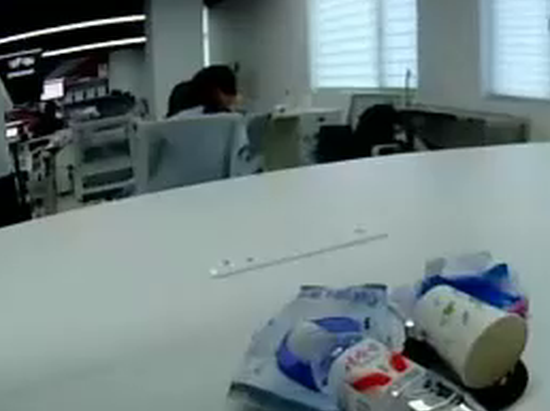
Would moving the white paper cup @ (482,339) a bit to the left, as the camera sees it, bring it sideways closer to the blue-and-white plastic packet @ (293,350)?
Answer: Yes
If the image were wrongly displayed as its mirror image, which way would one look from the blue-and-white plastic packet @ (293,350) to find the white paper cup @ (482,339), left or right?
Answer: Left
